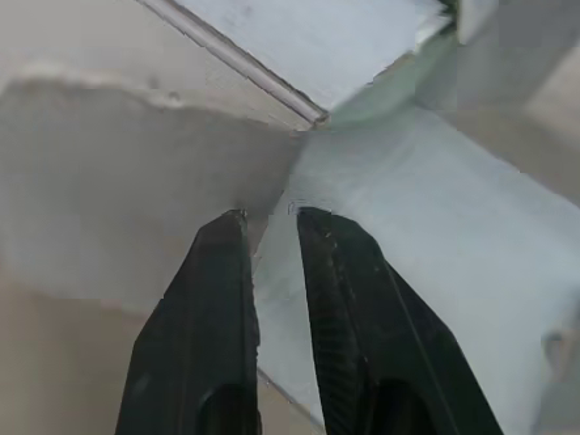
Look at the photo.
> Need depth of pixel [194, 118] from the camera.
That's 99 millimetres.
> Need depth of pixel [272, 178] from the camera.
That's 96 millimetres.
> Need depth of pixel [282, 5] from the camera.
That's 105 millimetres.
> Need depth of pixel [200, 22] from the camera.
That's 99 millimetres.
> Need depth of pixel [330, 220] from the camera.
That's 85 millimetres.
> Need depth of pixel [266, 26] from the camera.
That's 101 millimetres.
